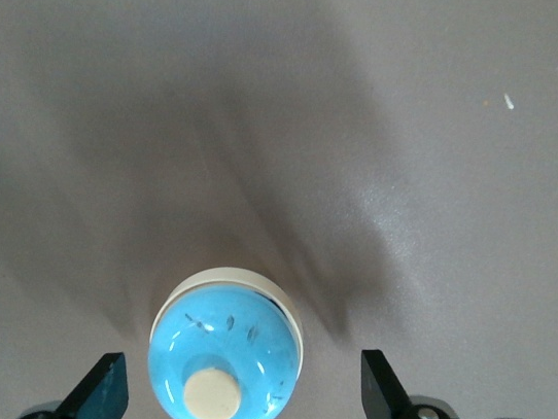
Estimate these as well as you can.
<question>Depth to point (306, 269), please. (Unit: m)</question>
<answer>I'd estimate 0.17 m.</answer>
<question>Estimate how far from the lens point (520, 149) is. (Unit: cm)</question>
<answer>16 cm, roughly.</answer>
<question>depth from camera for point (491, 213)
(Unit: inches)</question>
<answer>That's 6 in.</answer>
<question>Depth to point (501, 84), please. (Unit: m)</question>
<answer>Its depth is about 0.15 m.</answer>
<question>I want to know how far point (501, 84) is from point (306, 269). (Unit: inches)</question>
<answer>Looks like 4 in.</answer>
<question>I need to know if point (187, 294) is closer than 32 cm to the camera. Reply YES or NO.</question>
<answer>YES.</answer>
